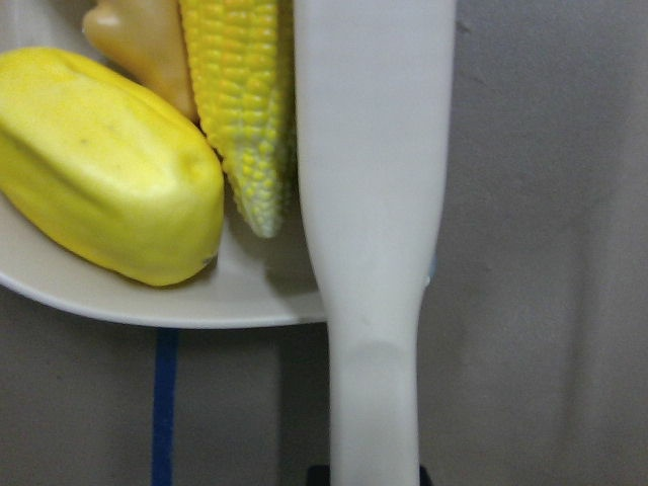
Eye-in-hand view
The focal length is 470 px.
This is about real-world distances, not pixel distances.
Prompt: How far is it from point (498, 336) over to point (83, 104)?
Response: About 17.2 cm apart.

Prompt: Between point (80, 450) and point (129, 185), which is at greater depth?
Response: Point (80, 450).

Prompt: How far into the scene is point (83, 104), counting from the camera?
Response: It's about 14.2 cm away.

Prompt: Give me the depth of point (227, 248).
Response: It's roughly 18.1 cm from the lens.

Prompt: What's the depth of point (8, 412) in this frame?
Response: I'd estimate 21.8 cm.

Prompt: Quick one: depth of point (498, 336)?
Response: Estimated at 19.1 cm.

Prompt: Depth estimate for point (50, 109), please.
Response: I'd estimate 14.0 cm.

